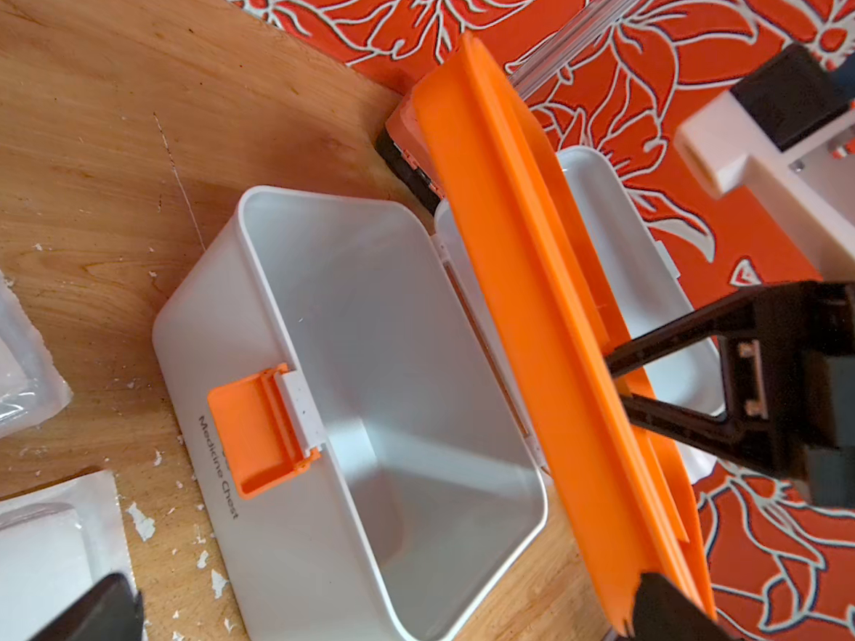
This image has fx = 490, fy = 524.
1. Tell me the width of the orange latch at pixel [261, 409] in the real world. Give it in mm.
42 mm
2. From where this photo was taken, how far away is the orange tray at pixel [614, 466]? Give it in mm.
173 mm
